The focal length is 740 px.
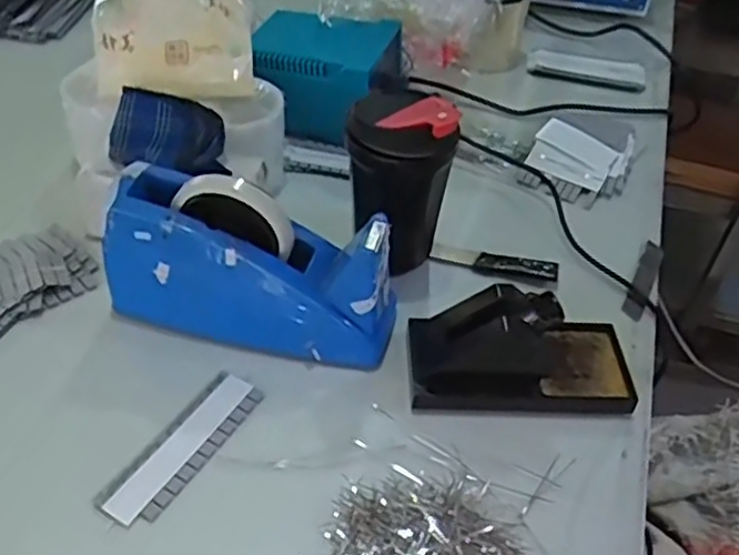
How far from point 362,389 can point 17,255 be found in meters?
0.307

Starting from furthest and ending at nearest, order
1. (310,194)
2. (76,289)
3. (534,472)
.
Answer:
1. (310,194)
2. (76,289)
3. (534,472)

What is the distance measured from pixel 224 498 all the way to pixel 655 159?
1.873 feet

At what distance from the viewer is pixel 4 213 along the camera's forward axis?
64.9 centimetres

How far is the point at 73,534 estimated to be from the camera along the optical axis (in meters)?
0.443

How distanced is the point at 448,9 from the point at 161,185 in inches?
13.65

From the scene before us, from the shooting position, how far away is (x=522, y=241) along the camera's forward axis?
69.0 cm

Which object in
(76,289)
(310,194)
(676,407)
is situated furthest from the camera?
(676,407)

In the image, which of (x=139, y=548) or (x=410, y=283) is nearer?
(x=139, y=548)

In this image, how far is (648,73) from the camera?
35.44 inches

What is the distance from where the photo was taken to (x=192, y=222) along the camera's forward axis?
517 mm

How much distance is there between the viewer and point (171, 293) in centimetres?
54.1

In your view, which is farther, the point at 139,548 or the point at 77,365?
the point at 77,365

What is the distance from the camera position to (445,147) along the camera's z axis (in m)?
0.543

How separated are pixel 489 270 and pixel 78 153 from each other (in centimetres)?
39.3

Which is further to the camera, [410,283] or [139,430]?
[410,283]

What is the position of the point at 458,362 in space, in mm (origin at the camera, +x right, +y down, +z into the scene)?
(65, 61, 534)

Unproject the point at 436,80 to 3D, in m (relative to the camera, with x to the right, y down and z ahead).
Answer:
(0.076, -0.223, 0.835)

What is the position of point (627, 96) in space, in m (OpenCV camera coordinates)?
(0.304, -0.214, 0.867)

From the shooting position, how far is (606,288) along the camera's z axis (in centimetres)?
63.4

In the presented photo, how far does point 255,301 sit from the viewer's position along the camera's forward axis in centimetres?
53.5

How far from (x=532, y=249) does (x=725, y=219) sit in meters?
1.071

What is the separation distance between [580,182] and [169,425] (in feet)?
1.525
